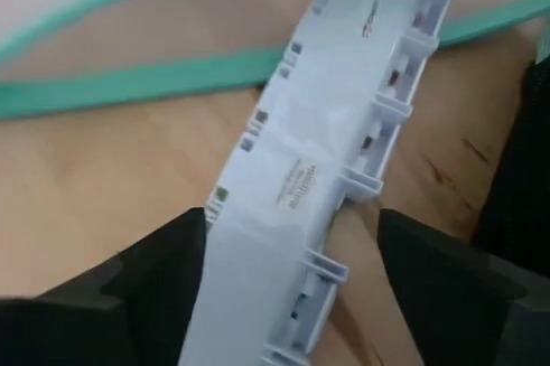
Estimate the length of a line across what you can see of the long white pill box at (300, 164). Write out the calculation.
Actual size ≈ 5.2 cm
Endpoints: (239, 140), (377, 195)
Size in the image = √((377 - 239)² + (195 - 140)²) = 149 px
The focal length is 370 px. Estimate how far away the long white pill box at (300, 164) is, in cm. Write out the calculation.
Depth = focal length · actual size / size in the image = 370 · 5.2 / 149 = 12.9 cm
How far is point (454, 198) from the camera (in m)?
0.159
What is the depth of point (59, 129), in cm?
15.4
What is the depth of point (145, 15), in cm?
17.2
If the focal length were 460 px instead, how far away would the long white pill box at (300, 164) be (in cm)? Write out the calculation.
Depth = focal length · actual size / size in the image = 460 · 5.2 / 149 = 16.1 cm
